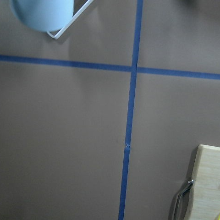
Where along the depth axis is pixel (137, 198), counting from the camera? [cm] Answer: That's 38.7 cm.
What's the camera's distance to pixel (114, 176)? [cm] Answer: About 38.3 cm from the camera.
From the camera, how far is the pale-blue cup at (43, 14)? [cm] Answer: Roughly 24.6 cm.
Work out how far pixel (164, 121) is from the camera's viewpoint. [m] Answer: 0.373 m from the camera.
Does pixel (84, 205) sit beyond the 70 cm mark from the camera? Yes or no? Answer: no
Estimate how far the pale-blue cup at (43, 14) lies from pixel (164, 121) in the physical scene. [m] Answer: Somewhere around 0.249 m.
